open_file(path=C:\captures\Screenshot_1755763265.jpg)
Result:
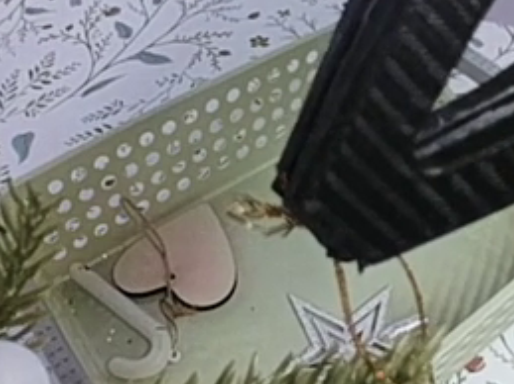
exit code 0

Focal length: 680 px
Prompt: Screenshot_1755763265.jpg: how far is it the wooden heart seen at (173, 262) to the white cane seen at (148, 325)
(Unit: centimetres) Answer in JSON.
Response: {"answer_cm": 4.4}

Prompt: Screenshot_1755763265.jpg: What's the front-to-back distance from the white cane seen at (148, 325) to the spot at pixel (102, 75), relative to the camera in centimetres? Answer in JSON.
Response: {"answer_cm": 16.3}

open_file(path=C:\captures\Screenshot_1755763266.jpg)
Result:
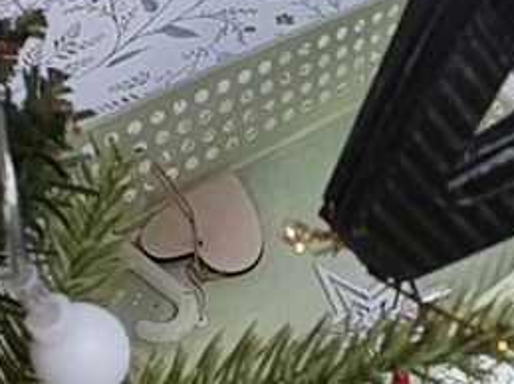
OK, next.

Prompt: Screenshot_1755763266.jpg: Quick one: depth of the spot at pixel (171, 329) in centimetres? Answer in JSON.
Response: {"answer_cm": 37.1}

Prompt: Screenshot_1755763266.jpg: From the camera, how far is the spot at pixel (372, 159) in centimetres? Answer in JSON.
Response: {"answer_cm": 9.1}

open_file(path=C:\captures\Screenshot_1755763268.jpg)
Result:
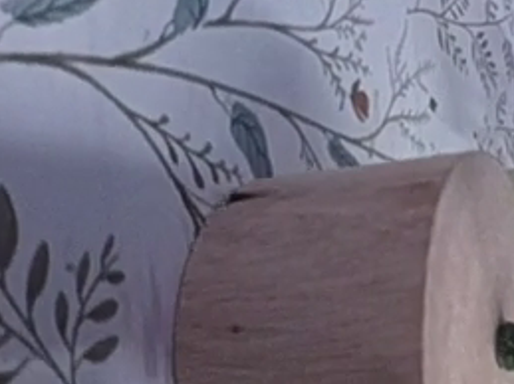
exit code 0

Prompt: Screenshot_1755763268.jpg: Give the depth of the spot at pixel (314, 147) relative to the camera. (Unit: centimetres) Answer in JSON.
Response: {"answer_cm": 16.6}

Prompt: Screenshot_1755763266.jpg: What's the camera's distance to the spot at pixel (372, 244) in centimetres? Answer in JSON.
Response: {"answer_cm": 9.3}

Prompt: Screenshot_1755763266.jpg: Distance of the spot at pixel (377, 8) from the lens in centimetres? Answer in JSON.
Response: {"answer_cm": 43.5}

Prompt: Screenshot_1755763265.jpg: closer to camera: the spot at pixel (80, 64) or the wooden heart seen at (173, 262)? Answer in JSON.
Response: {"answer": "wooden heart seen at (173, 262)"}

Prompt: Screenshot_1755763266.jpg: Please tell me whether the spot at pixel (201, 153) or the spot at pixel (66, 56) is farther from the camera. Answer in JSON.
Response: {"answer": "spot at pixel (66, 56)"}

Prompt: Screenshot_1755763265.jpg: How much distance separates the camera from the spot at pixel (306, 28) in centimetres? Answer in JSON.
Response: {"answer_cm": 56.1}

